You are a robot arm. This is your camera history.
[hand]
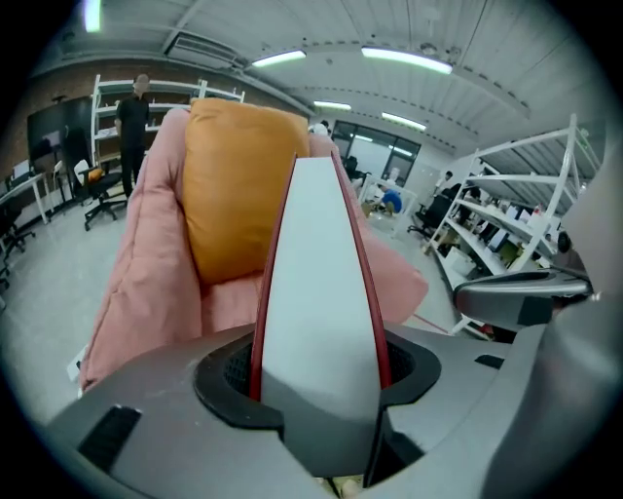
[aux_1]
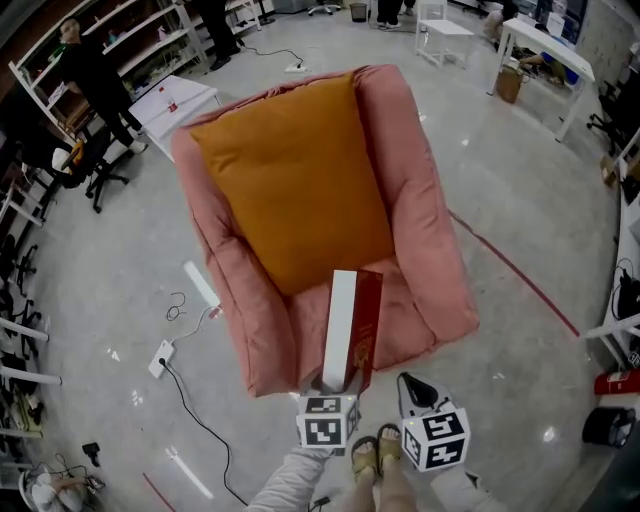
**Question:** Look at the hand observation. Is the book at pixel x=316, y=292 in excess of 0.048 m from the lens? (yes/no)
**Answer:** Yes.

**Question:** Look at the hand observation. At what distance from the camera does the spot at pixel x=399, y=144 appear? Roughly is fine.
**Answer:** 4.1 m.

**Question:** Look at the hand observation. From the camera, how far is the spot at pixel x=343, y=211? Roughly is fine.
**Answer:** 0.1 m.

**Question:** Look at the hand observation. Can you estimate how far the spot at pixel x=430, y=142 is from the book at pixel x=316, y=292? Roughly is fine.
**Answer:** 6.3 m.

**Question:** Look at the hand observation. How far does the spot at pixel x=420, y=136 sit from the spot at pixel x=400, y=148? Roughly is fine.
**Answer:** 0.8 m.

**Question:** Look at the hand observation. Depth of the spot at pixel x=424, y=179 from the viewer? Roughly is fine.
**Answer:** 4.0 m.

